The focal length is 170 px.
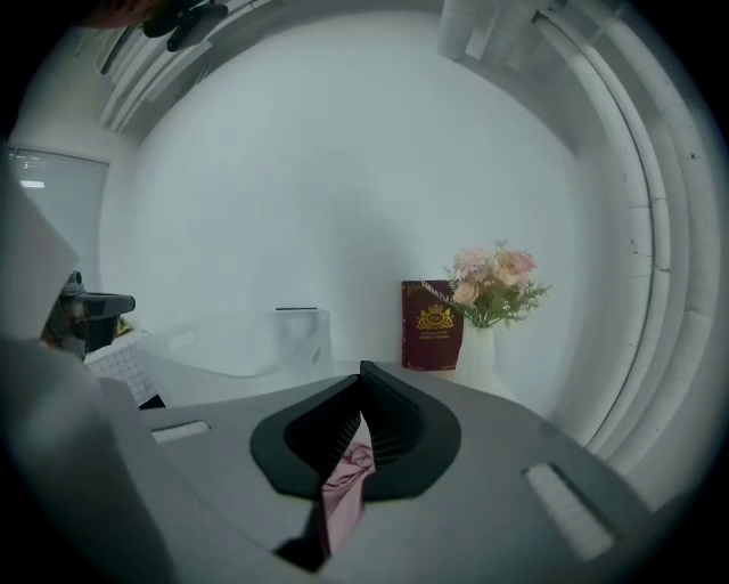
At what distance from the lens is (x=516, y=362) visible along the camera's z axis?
494mm

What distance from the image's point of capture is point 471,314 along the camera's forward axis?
0.27m

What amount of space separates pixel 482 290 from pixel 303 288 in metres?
0.48

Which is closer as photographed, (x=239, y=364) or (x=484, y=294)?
(x=484, y=294)

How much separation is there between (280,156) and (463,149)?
60.1 cm

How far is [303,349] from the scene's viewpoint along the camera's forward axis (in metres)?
0.56

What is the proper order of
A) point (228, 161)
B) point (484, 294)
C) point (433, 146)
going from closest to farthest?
point (484, 294) → point (433, 146) → point (228, 161)

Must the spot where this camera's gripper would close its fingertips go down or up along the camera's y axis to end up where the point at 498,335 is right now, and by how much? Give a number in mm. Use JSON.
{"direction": "down", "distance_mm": 110}

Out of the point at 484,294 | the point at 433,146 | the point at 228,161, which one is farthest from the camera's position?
the point at 228,161

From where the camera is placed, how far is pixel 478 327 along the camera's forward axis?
0.902ft

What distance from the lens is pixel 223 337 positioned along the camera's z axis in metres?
0.62

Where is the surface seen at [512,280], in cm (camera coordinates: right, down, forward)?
(22.9, -1.3, 21.8)

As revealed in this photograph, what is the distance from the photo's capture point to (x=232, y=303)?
1.921 ft

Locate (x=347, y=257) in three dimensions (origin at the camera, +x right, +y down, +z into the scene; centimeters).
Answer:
(-4.7, -9.2, 50.6)

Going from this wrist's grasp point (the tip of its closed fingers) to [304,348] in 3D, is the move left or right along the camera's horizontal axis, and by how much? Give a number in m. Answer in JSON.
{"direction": "left", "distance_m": 0.197}

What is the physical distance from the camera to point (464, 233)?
45.4 cm

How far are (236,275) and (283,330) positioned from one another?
0.28 metres

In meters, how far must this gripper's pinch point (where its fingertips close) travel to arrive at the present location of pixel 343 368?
0.51

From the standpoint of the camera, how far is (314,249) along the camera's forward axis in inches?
20.22

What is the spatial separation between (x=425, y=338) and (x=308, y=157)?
0.68 m

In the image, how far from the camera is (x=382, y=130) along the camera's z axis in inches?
16.89

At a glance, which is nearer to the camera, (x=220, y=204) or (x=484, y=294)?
(x=484, y=294)

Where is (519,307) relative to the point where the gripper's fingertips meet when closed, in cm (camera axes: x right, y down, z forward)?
(25.7, -2.2, 11.3)

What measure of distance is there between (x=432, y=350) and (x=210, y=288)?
35.00 inches

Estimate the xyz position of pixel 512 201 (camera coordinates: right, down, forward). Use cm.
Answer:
(47.3, -27.7, 41.4)

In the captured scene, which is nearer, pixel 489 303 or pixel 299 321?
pixel 489 303

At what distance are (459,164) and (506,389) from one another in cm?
83.5
